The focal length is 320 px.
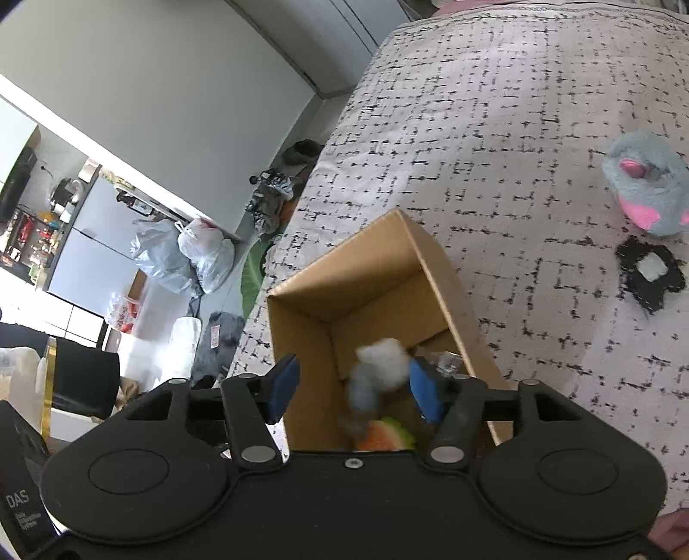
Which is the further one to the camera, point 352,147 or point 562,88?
point 352,147

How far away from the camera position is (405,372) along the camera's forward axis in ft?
0.850

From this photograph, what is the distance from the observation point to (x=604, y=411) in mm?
169

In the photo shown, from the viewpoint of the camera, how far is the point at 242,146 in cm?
128.2

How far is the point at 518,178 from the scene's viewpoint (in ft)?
0.939

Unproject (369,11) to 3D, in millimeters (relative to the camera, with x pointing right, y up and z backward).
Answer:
(60, 1081, -936)

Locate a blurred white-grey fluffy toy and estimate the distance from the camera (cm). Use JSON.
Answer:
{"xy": [379, 366], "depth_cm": 26.9}

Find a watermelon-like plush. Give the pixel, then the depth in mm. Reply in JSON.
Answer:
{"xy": [386, 435], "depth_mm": 235}

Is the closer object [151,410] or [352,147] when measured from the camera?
[151,410]

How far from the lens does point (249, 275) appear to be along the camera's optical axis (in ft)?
4.120

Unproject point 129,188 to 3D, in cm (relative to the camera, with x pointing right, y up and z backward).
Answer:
(-100.8, 42.9, -113.9)

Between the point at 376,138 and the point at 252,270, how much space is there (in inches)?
37.33

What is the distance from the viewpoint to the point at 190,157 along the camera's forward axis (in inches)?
43.93

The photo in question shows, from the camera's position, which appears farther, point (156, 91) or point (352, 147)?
point (156, 91)

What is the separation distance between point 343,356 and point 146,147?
45.92 inches

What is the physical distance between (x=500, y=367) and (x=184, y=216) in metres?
1.451

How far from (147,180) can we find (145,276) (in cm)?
123.6

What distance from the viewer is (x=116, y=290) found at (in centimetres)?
182.6

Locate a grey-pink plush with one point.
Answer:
(646,185)

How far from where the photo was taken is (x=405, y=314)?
11.89 inches

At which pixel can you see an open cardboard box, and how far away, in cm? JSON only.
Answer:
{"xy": [388, 259], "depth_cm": 28.5}
